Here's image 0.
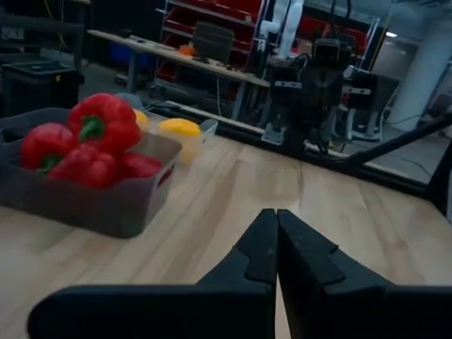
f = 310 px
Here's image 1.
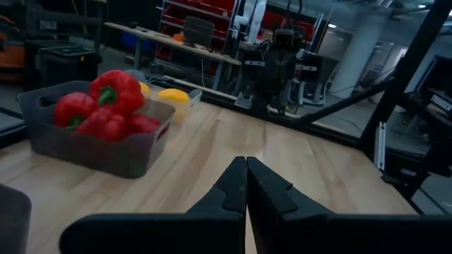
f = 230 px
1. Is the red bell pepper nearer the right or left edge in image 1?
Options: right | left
left
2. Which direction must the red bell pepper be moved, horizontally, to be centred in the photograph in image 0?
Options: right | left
right
